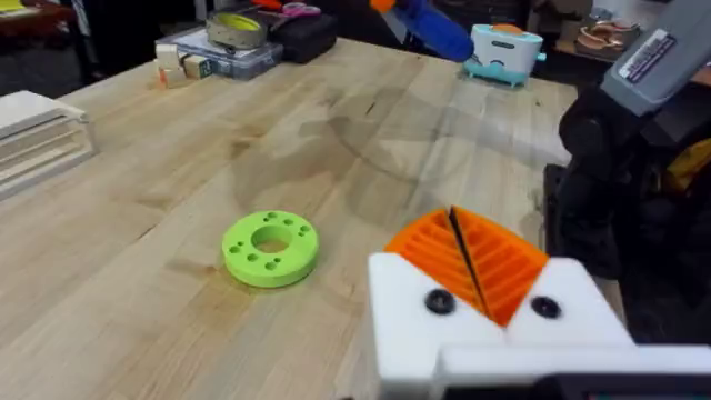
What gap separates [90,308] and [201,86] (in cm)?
45.4

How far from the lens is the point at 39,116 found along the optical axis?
0.448 metres

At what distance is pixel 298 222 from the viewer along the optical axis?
1.301 feet

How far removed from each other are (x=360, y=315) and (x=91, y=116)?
18.98 inches

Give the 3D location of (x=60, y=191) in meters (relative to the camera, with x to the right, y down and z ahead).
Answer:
(-0.311, -0.013, 0.431)

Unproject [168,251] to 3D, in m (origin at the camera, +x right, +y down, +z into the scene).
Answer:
(-0.172, 0.044, 0.377)

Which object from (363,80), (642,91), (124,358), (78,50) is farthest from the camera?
(78,50)

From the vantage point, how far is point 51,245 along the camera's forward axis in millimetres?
370

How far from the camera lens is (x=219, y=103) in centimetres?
63.1

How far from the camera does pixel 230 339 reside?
0.312 meters

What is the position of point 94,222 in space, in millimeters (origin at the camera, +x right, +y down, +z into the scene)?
(-254, 18, 399)

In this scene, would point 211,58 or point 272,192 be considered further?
point 211,58

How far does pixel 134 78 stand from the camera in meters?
0.677

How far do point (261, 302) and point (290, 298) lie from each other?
2.4cm

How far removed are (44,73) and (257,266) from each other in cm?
312.8

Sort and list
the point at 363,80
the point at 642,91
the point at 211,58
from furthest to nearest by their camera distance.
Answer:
the point at 363,80
the point at 211,58
the point at 642,91

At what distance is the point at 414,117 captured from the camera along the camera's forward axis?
2.155ft

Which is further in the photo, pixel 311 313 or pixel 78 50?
pixel 78 50

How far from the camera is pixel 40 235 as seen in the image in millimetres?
379

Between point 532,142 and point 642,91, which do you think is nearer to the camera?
point 642,91

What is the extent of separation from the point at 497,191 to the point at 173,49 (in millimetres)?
527

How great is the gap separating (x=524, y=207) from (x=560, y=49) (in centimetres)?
117.3

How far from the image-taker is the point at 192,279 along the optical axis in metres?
0.355
